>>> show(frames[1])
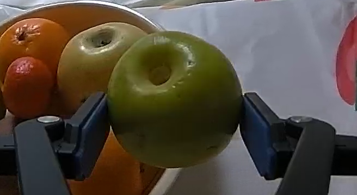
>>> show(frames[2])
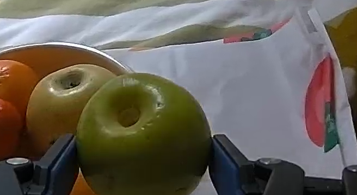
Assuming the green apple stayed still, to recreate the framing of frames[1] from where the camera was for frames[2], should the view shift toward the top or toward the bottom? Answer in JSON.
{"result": "toward the bottom"}

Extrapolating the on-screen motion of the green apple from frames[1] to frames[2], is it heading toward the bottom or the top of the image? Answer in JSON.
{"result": "the bottom"}

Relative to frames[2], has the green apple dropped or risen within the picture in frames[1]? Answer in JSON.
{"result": "risen"}

